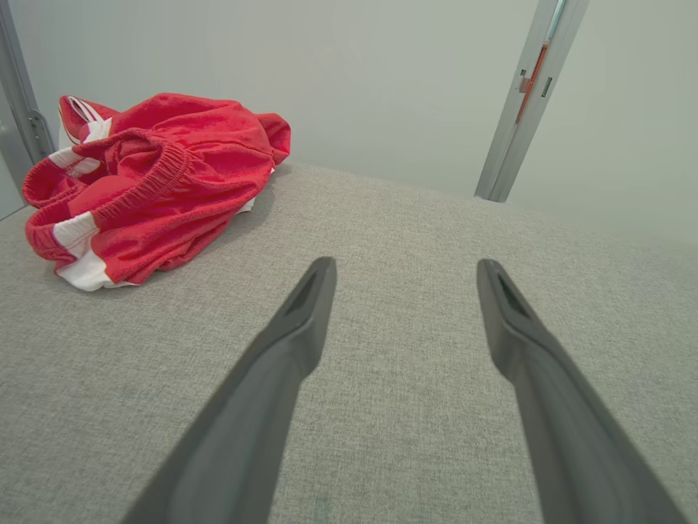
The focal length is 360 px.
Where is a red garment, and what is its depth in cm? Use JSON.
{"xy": [138, 193], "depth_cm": 22.7}
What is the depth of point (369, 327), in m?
0.245
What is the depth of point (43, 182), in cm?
27.4
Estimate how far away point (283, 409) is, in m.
0.069
